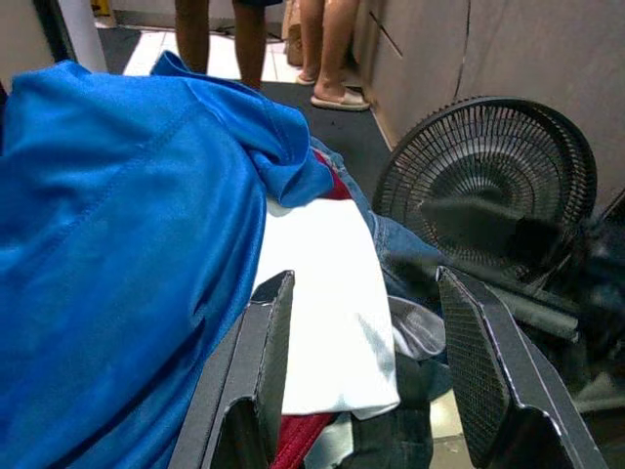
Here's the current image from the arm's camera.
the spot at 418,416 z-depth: 251 millimetres.
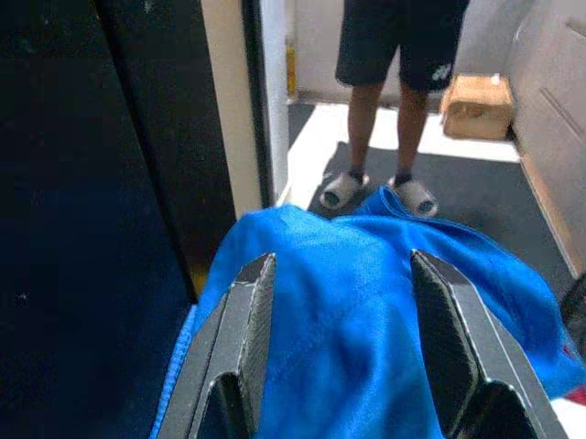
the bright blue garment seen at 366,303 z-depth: 124 millimetres.
